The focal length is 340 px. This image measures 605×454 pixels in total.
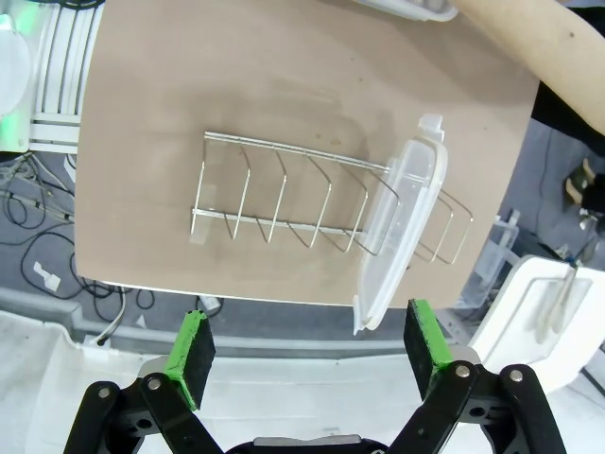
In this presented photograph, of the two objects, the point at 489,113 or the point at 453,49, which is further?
the point at 489,113

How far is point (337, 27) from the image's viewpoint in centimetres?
32.9

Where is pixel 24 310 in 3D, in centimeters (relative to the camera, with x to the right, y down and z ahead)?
(-125.3, 34.6, 115.9)

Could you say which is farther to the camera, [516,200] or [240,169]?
[516,200]

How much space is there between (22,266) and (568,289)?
1.93 metres

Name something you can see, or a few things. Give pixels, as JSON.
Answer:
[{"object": "thin silver wire rack", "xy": [326, 195]}]

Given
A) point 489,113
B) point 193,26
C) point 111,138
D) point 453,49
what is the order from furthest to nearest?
point 489,113 > point 453,49 > point 111,138 > point 193,26

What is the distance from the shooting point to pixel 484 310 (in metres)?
1.93

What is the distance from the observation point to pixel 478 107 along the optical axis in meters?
0.41

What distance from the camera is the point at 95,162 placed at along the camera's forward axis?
323 millimetres

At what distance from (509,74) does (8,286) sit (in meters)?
1.86

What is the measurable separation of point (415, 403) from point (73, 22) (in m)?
2.01

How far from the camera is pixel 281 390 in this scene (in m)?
1.54

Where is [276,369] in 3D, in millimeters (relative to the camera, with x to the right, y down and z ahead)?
(-131, 685, 1652)

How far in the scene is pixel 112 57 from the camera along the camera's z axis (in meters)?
0.28

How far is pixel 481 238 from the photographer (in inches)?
20.52

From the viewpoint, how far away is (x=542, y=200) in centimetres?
185.9

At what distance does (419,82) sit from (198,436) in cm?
42.3
